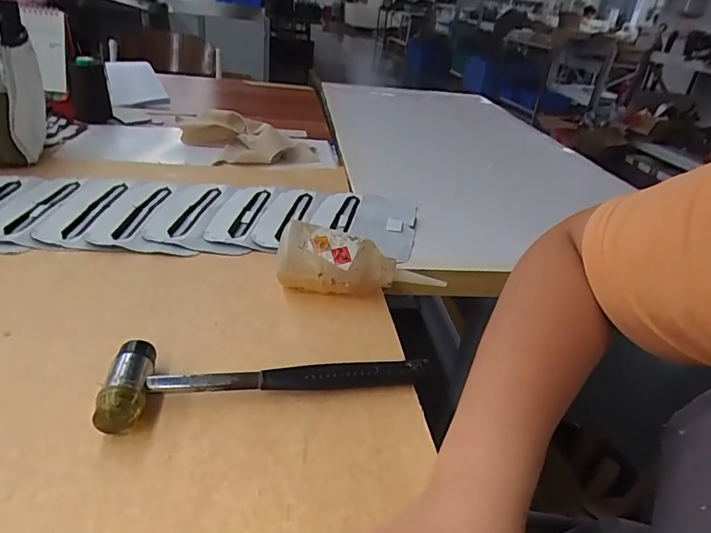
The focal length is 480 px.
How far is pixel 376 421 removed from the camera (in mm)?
349

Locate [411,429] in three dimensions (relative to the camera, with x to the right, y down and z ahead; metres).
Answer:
(0.040, 0.116, 0.344)

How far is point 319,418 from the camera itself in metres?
0.346

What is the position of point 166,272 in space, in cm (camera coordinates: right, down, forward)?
(-19.6, 0.6, 49.8)

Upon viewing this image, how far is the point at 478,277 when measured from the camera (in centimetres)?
55.2

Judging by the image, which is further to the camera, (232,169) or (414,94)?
(414,94)

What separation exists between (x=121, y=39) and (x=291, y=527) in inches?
111.10

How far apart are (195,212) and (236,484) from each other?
1.257ft

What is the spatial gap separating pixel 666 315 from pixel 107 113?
3.057 ft

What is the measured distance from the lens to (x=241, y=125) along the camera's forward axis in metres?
0.846

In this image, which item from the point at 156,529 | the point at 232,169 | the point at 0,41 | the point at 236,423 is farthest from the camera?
the point at 232,169

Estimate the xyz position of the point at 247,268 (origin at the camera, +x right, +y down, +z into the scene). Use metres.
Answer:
(-0.116, 0.002, 0.518)

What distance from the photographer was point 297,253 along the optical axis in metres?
0.452

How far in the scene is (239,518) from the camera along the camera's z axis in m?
0.277

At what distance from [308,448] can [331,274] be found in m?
0.173

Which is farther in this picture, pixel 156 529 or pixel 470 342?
pixel 470 342

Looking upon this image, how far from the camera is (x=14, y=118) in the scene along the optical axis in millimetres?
639

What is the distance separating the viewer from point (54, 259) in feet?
1.612

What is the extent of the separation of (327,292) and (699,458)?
326 mm

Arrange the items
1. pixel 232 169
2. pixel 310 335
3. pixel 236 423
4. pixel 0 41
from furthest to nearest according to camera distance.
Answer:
pixel 232 169
pixel 0 41
pixel 310 335
pixel 236 423

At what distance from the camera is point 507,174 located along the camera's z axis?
110.1 cm

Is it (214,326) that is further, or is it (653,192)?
(214,326)

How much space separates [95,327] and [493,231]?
978 mm
